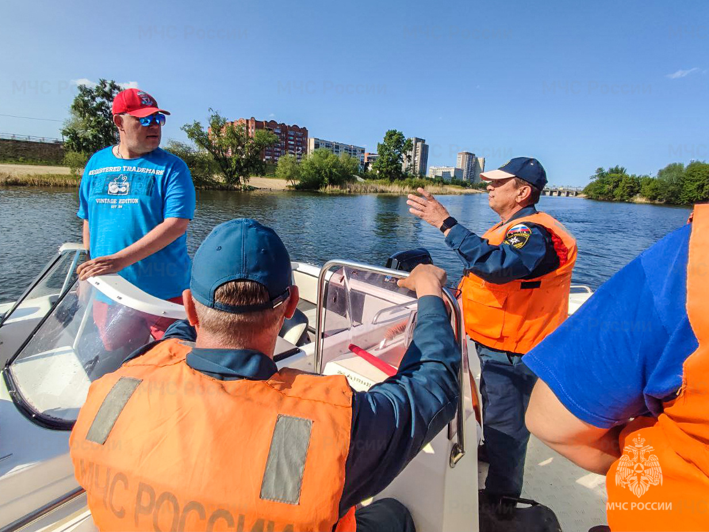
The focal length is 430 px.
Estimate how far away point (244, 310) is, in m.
0.99
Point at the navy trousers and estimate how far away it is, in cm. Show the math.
Pixel: (504, 418)
Opposite edges: (502, 351), (507, 494)
Size in pixels = √((507 − 502)² + (494 − 351)²) = 143 px
Real size ≈ 62.2 cm
Depth = focal length × real size / size in pixels = 430 × 62.2 / 143 = 187.0 cm
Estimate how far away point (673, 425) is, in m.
0.83
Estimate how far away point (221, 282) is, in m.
0.99
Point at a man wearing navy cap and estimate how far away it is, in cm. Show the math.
Pixel: (509, 304)
Opposite edges: (504, 508), (512, 160)
Size in pixels = √((512 − 504)² + (508 − 160)²) = 348 px
Real size ≈ 151.4 cm
Depth = focal length × real size / size in pixels = 430 × 151.4 / 348 = 187.1 cm
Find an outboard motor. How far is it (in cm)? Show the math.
Pixel: (409, 259)
Opposite edges: (386, 264), (430, 255)
Size in pixels = √((430 − 386)² + (264 − 255)²) = 45 px
Real size ≈ 27.5 cm
Depth = focal length × real size / size in pixels = 430 × 27.5 / 45 = 262.8 cm
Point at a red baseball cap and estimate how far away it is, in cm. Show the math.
Pixel: (135, 103)
Opposite edges: (113, 100), (169, 113)
Size in pixels = √((169 − 113)² + (113 − 100)²) = 57 px
Real size ≈ 25.8 cm
Depth = focal length × real size / size in pixels = 430 × 25.8 / 57 = 194.6 cm
